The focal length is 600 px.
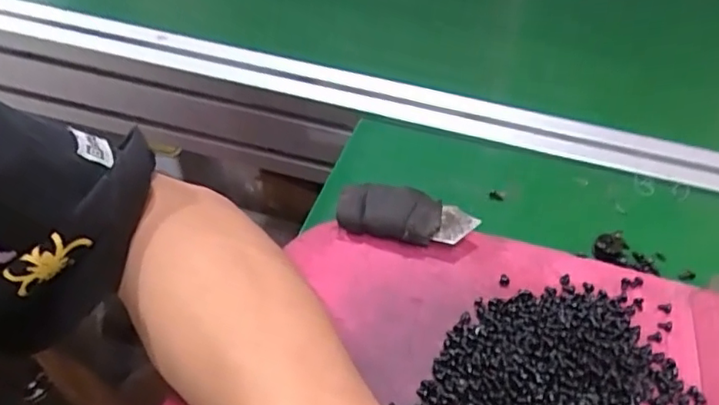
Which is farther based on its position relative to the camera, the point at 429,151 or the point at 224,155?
the point at 224,155

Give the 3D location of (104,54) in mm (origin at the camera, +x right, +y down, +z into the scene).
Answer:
(-193, -112, 473)

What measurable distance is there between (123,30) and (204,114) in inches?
3.48

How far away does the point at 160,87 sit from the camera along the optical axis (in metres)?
0.474

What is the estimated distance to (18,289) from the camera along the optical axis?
0.849 ft

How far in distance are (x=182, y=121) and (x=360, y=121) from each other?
0.158 metres

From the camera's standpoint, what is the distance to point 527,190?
1.239 ft

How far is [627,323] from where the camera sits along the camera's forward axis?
28.1 centimetres

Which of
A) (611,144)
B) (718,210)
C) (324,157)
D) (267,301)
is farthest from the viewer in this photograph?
(324,157)

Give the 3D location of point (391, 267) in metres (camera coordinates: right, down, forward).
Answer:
(0.017, 0.034, 0.311)

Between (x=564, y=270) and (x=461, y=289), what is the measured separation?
57 mm

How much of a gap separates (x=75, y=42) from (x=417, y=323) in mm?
359

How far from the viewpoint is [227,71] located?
453mm

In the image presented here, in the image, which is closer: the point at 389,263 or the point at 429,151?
the point at 389,263

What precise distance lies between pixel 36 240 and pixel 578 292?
247 mm

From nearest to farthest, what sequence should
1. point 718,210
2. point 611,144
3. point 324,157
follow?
point 718,210 → point 611,144 → point 324,157

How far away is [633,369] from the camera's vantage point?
26.4 cm

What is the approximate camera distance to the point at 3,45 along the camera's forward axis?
49.9 centimetres

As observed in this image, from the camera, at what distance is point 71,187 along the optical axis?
0.265m

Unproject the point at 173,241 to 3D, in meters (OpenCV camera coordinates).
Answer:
(-0.081, 0.017, 0.270)

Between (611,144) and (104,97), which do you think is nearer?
(611,144)

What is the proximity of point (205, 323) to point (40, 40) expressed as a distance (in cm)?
36.3

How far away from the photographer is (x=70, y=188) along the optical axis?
0.865 feet
